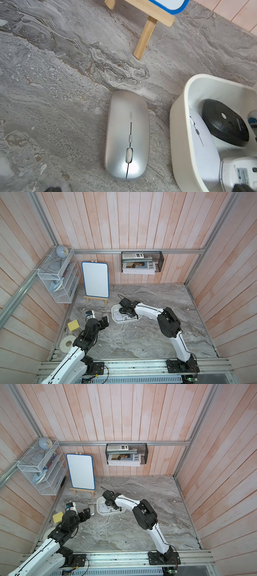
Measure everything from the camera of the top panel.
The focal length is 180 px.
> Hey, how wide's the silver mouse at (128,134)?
5.4 centimetres
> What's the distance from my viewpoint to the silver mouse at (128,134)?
21.8 centimetres
